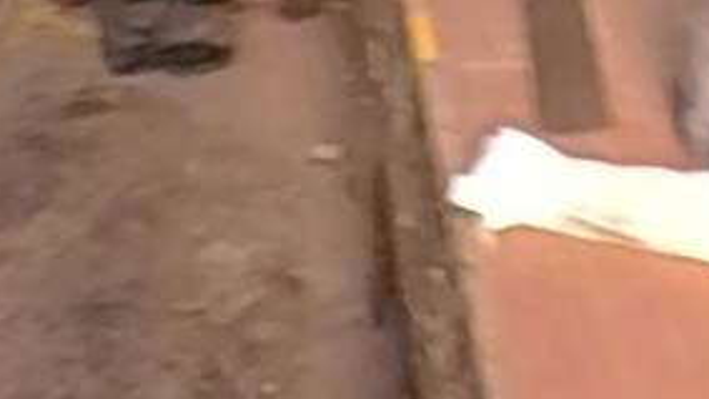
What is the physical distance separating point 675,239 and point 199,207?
1.496 meters

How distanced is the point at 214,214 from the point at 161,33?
1.353ft

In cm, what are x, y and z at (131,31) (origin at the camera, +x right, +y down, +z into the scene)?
(-36.7, -27.7, 258.2)

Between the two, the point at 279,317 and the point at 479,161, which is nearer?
the point at 479,161

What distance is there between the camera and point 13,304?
214.5 cm

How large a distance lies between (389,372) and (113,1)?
34.74 inches

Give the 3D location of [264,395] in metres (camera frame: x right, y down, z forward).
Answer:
(-0.114, 0.248, 2.008)

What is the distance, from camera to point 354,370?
2.055 metres

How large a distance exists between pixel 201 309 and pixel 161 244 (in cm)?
17.7

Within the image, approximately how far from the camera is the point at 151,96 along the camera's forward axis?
250.3 centimetres

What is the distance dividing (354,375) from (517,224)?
1144 mm

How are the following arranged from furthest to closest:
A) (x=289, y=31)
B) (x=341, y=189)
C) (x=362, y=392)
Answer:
(x=289, y=31)
(x=341, y=189)
(x=362, y=392)

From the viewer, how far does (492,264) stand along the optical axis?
3.000 feet

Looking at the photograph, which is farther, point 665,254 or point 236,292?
point 236,292

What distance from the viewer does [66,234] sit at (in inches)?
89.41

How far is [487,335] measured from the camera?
0.886m

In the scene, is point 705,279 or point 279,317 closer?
point 705,279

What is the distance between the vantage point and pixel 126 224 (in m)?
2.306

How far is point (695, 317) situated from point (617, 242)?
0.074 m

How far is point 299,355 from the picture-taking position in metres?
2.073

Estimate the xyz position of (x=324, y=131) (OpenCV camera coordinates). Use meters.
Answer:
(-0.047, -0.105, 2.430)

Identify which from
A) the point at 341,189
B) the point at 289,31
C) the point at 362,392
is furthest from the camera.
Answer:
the point at 289,31

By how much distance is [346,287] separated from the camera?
6.979 feet
